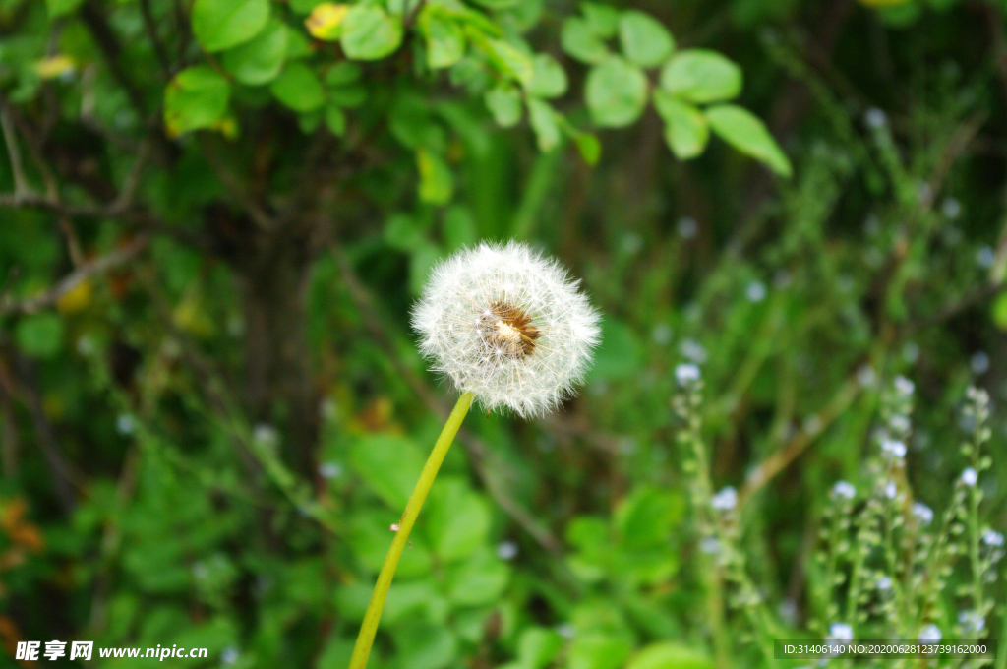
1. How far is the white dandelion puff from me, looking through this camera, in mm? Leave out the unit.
251
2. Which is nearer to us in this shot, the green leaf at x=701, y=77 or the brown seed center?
brown seed center
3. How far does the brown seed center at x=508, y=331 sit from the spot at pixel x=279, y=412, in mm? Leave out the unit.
241
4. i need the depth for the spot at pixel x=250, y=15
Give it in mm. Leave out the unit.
282
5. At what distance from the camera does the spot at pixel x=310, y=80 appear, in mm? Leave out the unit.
312
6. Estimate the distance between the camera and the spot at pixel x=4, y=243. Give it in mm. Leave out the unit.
426
